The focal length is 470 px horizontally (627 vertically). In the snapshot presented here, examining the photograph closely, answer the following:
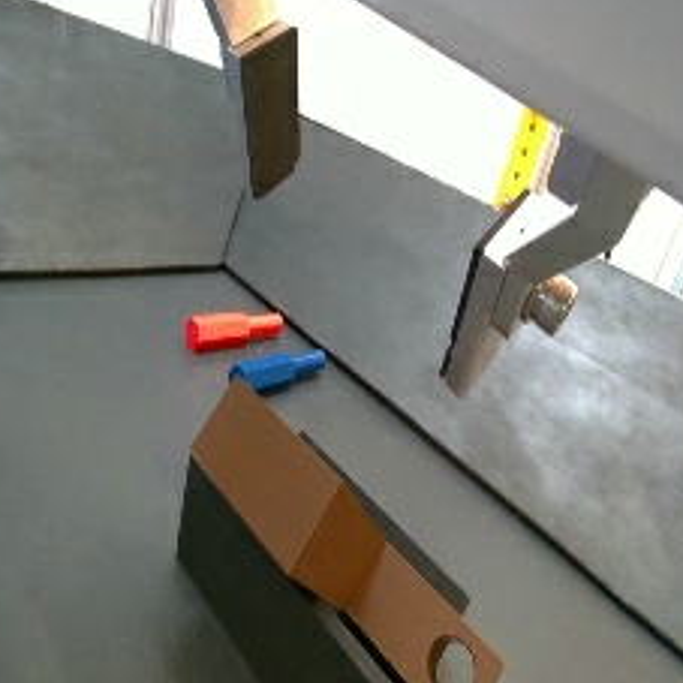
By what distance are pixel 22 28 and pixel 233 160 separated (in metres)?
0.235

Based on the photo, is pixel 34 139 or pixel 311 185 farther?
pixel 311 185

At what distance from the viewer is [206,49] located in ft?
3.177

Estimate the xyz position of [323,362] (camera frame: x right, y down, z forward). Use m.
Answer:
(-0.017, 0.015, 0.436)

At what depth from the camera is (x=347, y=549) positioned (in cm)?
18.6

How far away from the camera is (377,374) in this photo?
0.446 meters

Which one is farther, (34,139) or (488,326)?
(34,139)

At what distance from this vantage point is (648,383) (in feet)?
1.241

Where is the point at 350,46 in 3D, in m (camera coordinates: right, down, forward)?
(0.015, -0.365, 0.781)

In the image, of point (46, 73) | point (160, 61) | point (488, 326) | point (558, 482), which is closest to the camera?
point (488, 326)

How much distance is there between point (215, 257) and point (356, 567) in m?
0.410

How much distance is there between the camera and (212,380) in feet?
1.236

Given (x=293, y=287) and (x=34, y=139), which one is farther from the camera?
(x=293, y=287)

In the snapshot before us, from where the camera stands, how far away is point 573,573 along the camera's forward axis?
1.107 ft

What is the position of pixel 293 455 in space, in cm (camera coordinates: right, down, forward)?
(-1.8, 3.1, 17.1)

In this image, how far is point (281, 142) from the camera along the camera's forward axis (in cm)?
15.5

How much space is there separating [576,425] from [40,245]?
0.467m

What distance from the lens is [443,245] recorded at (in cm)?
48.6

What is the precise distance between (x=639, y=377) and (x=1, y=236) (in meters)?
0.532

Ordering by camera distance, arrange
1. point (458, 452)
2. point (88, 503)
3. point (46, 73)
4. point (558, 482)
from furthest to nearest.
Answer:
1. point (46, 73)
2. point (458, 452)
3. point (558, 482)
4. point (88, 503)

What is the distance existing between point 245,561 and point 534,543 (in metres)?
0.241

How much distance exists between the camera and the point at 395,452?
383 mm

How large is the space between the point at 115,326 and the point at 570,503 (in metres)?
0.377
